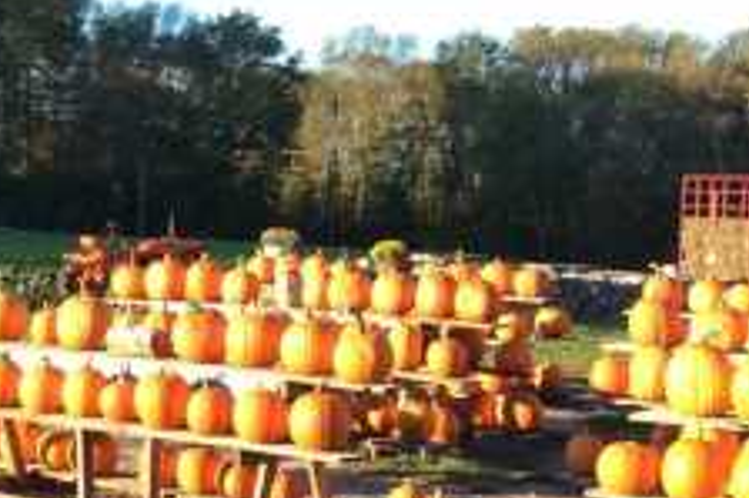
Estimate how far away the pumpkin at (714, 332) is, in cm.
1091.4
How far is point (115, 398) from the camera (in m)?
10.480
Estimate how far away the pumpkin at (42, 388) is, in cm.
1088.3
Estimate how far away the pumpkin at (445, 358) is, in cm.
1275.8
